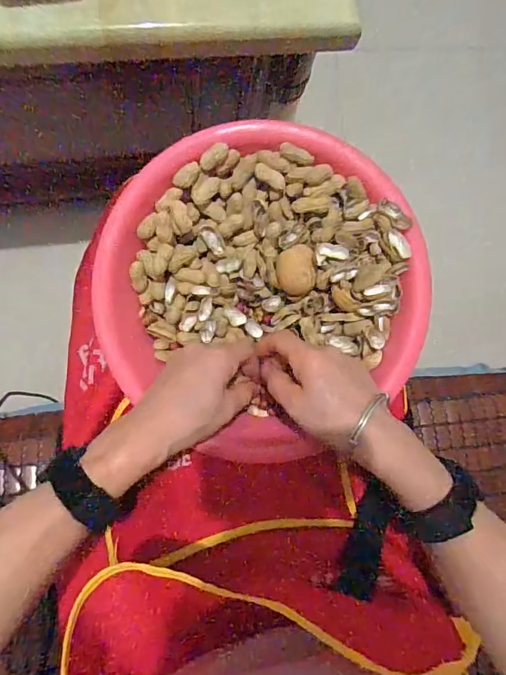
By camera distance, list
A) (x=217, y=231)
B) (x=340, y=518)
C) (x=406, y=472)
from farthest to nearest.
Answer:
(x=217, y=231), (x=340, y=518), (x=406, y=472)

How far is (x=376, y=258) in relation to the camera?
0.352 m

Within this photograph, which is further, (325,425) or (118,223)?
(118,223)

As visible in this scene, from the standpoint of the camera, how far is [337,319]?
0.373 m

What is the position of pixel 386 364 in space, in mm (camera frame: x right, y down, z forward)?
(112, 23, 359)

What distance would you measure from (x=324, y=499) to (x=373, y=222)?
0.224 m

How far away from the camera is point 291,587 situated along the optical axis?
0.909ft

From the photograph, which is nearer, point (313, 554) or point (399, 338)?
point (313, 554)

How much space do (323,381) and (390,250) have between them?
0.406 feet

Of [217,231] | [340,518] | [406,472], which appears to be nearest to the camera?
[406,472]

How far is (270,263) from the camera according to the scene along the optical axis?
0.362m

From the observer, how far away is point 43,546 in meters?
0.252

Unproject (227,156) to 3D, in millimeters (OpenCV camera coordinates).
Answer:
(-21, -146, 344)

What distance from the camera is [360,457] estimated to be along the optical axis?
0.984 feet

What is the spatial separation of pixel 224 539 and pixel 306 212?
0.255m

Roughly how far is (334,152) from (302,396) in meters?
0.200

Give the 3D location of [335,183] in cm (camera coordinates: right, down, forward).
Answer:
(6.8, -12.7, 35.2)

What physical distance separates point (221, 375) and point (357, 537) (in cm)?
15.5

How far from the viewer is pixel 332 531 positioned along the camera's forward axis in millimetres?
317

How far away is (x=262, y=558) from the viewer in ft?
0.960

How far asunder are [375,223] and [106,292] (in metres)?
0.225

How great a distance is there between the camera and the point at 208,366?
0.324 metres
